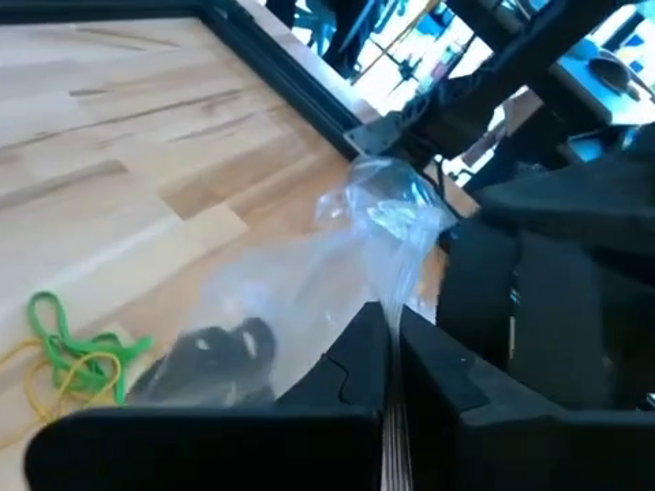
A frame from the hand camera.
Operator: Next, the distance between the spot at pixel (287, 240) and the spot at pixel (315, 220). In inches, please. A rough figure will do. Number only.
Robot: 2
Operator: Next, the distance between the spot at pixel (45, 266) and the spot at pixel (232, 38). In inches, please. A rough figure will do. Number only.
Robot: 17
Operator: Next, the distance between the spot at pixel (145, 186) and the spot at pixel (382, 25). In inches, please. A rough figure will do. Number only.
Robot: 98
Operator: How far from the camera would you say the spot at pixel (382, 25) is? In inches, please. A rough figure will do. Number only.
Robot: 99
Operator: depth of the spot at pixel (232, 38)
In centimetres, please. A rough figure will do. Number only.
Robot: 63
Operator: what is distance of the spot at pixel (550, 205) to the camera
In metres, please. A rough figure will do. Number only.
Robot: 0.12
